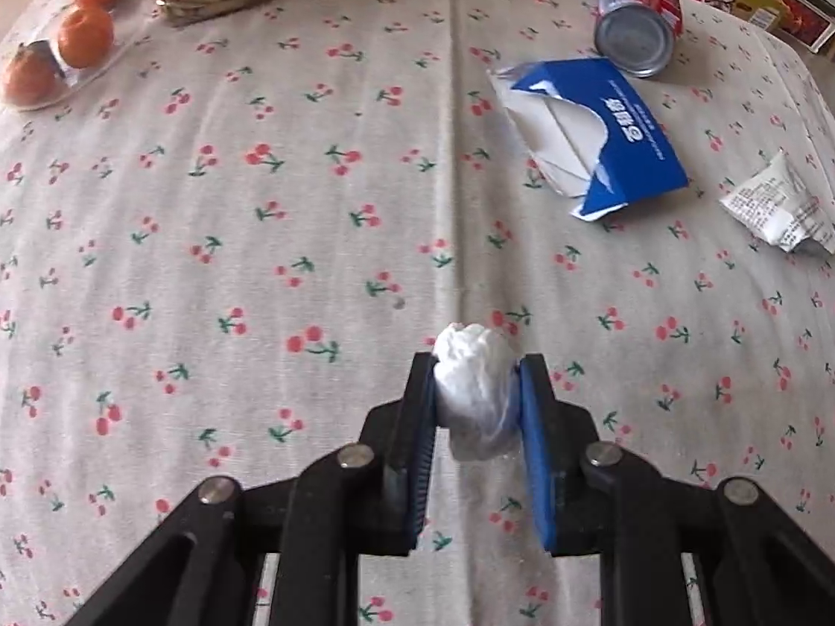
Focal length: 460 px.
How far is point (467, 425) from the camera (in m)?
0.11
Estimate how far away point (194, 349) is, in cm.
14.6
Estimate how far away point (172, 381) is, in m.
0.14
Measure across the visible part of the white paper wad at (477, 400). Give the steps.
Actual span ~ 3.6 cm
Opposite edges: (474, 323), (480, 460)
Span in the image = sqrt((480 - 474)**2 + (460 - 323)**2) = 137 px
